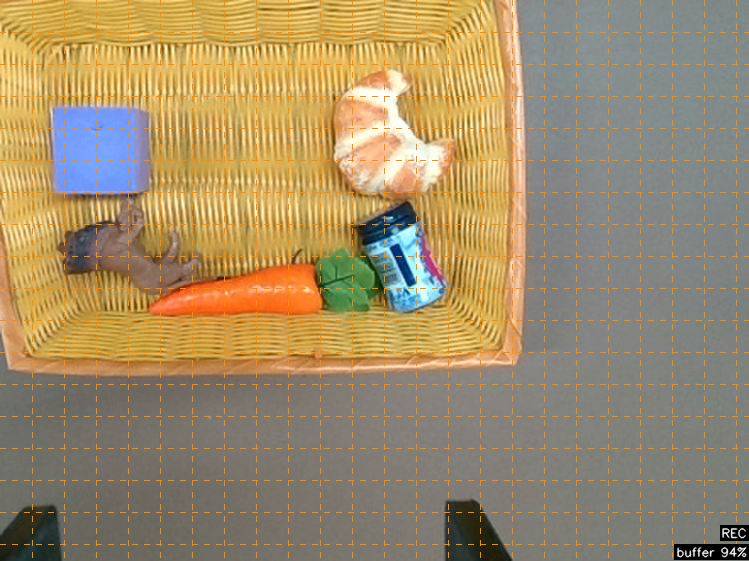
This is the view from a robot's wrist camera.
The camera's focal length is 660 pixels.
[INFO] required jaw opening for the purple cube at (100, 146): 0.07 m
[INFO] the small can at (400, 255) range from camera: 0.50 m
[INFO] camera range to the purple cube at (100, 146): 0.47 m
